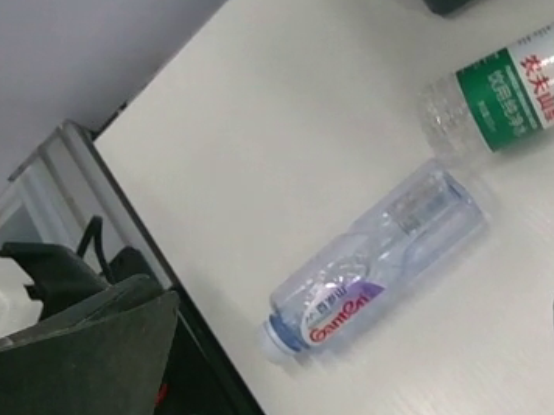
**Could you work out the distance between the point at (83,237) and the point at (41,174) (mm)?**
107 mm

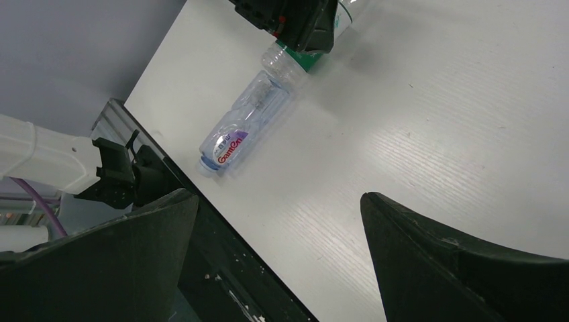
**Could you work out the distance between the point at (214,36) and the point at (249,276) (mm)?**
429 mm

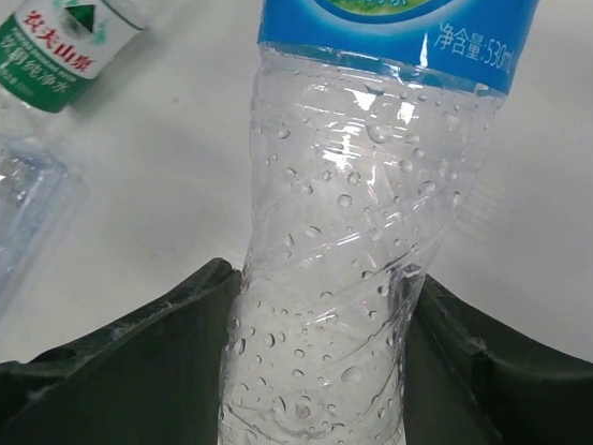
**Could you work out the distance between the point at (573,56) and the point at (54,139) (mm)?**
373 mm

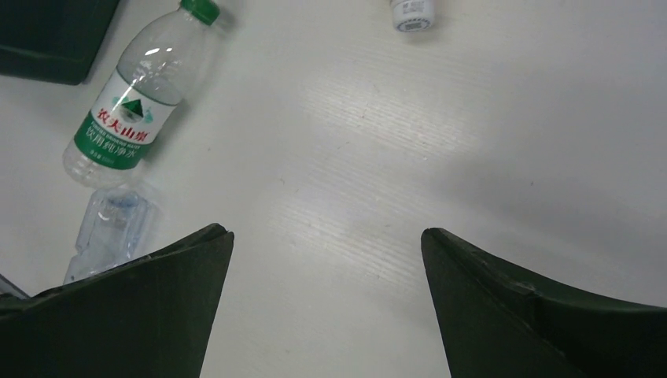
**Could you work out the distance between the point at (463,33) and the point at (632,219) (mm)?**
181 mm

